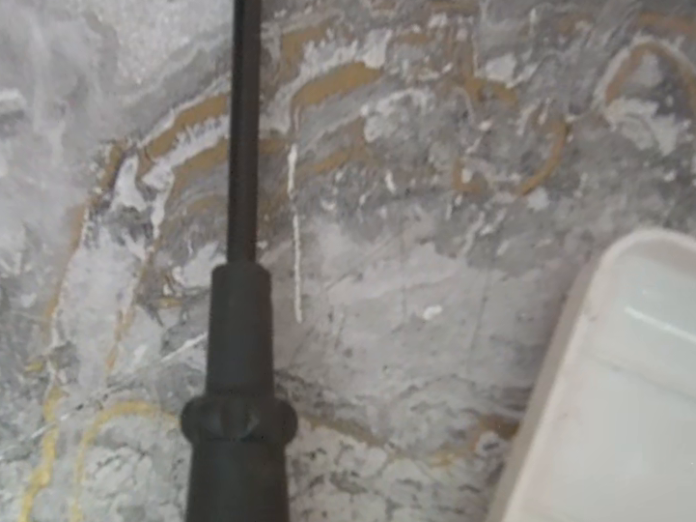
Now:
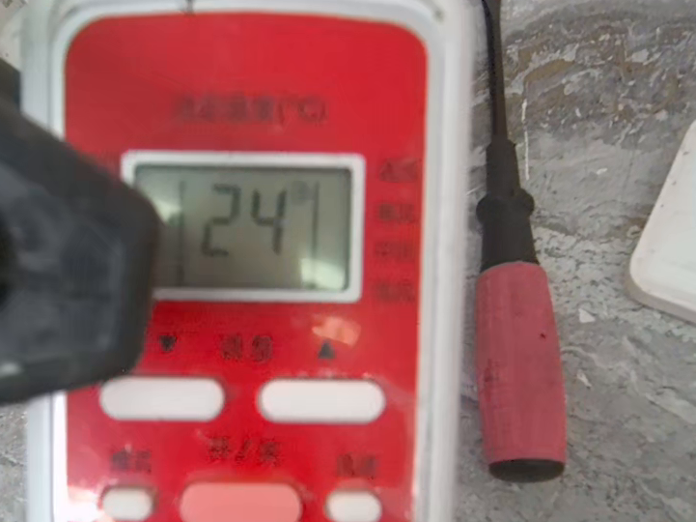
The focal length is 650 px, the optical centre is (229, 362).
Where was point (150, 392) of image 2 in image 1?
out of view
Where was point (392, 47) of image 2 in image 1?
out of view
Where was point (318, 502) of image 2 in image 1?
out of view
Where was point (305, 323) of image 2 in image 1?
out of view
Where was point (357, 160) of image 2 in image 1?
out of view
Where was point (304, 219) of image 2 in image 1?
out of view
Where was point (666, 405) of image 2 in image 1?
out of view
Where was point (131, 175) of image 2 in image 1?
out of view
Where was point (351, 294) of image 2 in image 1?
out of view
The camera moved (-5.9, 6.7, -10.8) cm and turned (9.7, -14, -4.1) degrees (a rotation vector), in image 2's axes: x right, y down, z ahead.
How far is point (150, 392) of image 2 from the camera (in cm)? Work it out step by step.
Match in image 1: out of view, so can't triangulate
Estimated depth ≈ 7.4 cm
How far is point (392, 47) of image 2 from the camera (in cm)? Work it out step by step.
Match in image 1: out of view, so can't triangulate
Estimated depth ≈ 7.3 cm
